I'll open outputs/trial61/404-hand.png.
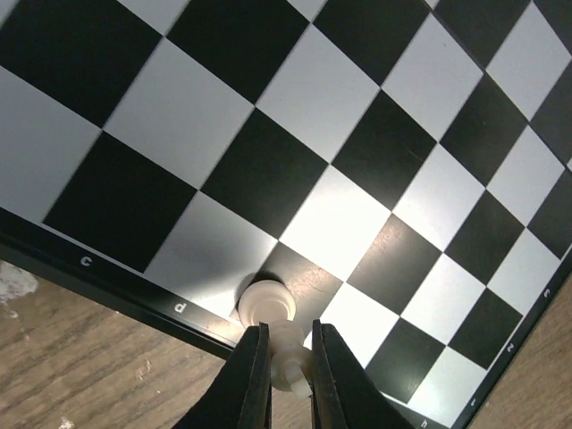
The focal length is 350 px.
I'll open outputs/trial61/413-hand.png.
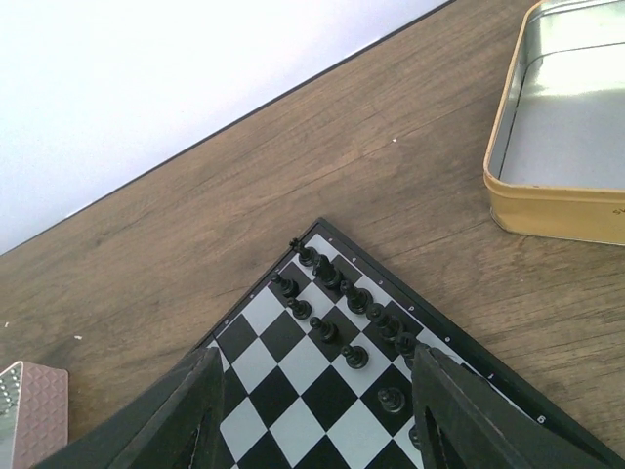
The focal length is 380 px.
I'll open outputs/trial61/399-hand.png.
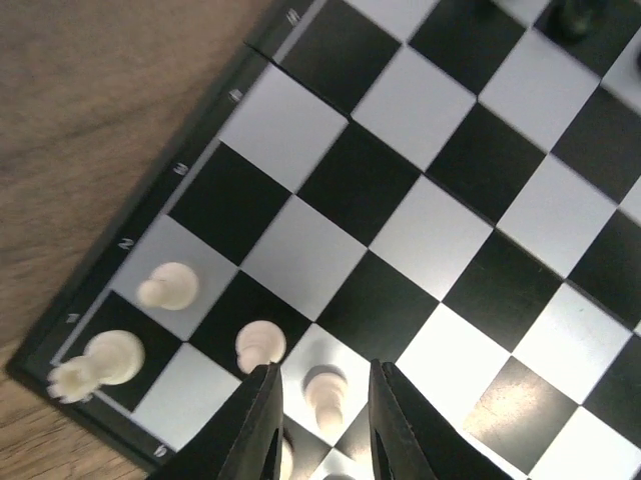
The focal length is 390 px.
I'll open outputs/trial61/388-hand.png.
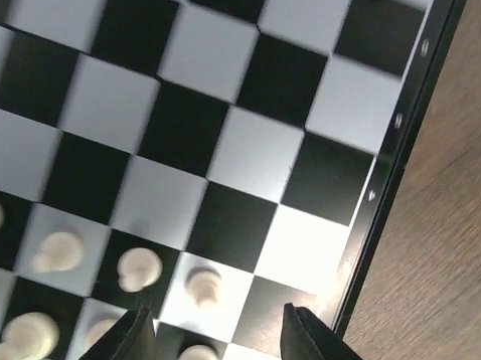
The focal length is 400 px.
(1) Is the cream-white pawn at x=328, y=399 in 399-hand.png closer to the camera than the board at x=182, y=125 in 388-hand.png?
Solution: yes
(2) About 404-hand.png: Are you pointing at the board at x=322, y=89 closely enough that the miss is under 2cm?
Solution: no
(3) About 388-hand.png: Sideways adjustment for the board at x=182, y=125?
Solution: left 1.4cm
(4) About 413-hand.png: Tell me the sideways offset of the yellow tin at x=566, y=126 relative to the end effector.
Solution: right 19.8cm
